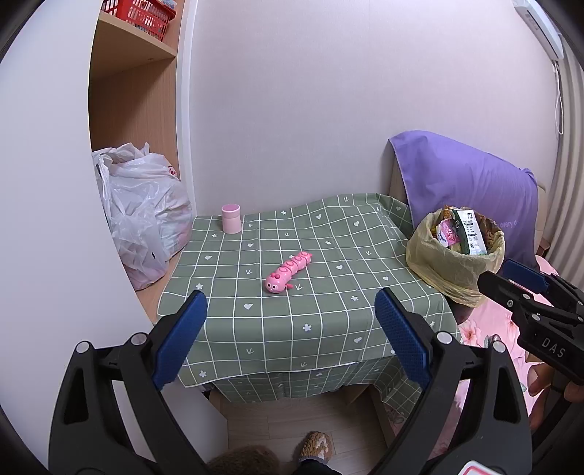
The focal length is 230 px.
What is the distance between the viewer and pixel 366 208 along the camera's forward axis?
61.4 centimetres

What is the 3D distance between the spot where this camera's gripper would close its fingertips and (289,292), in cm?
28.4

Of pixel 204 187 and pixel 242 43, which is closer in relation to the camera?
pixel 242 43

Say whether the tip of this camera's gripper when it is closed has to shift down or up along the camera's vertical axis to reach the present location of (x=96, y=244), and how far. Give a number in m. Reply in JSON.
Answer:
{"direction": "up", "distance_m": 0.022}

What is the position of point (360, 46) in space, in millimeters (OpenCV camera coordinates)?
(202, -525, 442)

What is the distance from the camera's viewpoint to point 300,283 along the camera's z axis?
428 mm

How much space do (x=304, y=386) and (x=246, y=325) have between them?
32.7cm

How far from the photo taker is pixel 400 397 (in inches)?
18.09

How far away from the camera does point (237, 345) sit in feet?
1.087

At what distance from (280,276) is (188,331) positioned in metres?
0.317

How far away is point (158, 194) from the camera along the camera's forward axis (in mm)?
381

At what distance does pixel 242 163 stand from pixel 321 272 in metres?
0.361

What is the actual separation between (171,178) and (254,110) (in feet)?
0.894

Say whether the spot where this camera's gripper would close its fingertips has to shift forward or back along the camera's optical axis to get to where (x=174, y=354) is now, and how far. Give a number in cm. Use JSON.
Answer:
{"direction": "back", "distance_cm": 5.9}

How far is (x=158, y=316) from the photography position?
1.046 feet

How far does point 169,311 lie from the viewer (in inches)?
13.12

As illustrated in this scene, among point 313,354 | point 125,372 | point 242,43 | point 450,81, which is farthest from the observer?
point 450,81

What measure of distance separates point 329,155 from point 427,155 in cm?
30.2

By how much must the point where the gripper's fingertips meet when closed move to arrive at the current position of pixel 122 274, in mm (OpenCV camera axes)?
(-226, 20, 109)

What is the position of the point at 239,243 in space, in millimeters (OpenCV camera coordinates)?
(-120, 23, 534)

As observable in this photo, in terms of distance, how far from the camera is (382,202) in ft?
2.136

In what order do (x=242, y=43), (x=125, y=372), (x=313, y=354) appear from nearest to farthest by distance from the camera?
1. (x=125, y=372)
2. (x=313, y=354)
3. (x=242, y=43)

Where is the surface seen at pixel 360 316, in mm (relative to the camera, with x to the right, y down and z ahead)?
(124, 142, 356)

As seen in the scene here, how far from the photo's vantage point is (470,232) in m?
0.380

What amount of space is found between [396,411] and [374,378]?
18.0 cm

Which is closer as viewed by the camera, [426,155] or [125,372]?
[125,372]

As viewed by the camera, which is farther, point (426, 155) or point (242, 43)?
point (426, 155)
